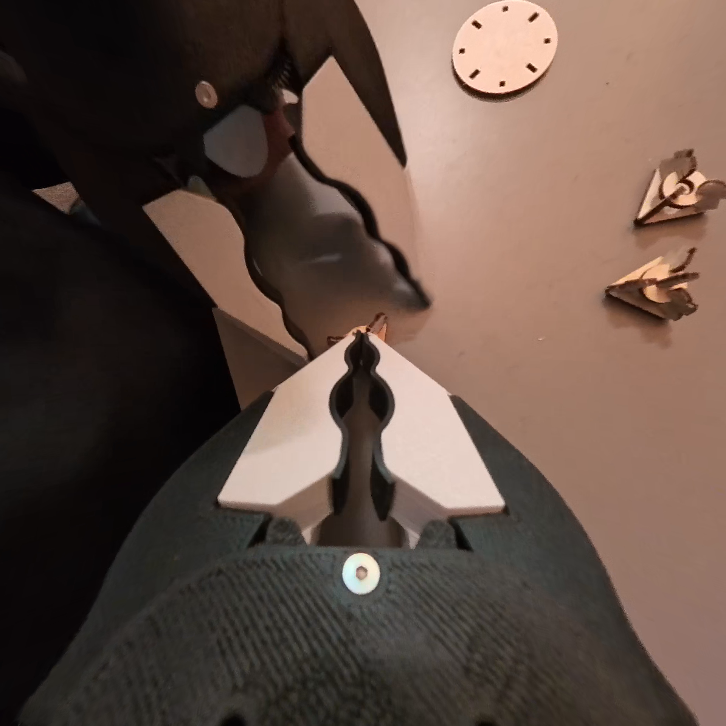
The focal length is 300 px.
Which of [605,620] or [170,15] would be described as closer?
[605,620]

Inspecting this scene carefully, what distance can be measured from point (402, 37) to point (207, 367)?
0.741 ft

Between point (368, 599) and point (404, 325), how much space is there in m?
0.134

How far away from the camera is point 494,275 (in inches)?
6.31

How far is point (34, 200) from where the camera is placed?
0.179m

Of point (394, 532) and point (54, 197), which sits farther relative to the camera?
point (54, 197)

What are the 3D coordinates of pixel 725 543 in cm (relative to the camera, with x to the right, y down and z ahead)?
(16.0, 8.0, 13.5)

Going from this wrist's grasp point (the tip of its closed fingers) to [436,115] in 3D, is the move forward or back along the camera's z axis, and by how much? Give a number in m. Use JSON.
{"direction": "forward", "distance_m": 0.019}

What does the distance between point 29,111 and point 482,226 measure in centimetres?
17.5

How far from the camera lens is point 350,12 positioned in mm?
92

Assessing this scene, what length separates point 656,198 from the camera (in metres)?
0.147

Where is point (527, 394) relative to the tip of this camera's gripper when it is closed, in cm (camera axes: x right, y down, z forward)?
(8.3, 3.0, 0.0)

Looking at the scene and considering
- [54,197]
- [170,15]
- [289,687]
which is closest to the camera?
[289,687]

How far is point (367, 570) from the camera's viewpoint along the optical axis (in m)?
0.052

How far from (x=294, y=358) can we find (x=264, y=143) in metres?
0.093

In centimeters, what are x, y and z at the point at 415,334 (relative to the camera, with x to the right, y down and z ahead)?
(2.8, -1.5, 16.5)

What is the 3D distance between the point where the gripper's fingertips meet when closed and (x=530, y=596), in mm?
120

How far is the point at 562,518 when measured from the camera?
0.203ft

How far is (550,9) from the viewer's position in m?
0.165

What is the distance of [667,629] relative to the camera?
136mm

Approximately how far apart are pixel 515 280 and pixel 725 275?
92 mm

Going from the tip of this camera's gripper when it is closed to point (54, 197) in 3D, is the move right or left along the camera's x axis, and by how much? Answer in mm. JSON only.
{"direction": "left", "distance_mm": 220}

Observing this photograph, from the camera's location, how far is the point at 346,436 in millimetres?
79

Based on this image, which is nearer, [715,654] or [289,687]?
[289,687]

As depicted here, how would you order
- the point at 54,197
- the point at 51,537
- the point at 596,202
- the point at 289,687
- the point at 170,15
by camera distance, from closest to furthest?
1. the point at 289,687
2. the point at 170,15
3. the point at 51,537
4. the point at 596,202
5. the point at 54,197

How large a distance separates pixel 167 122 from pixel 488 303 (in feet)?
0.484

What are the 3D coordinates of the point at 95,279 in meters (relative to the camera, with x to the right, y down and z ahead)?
(-0.149, -0.046, 0.169)
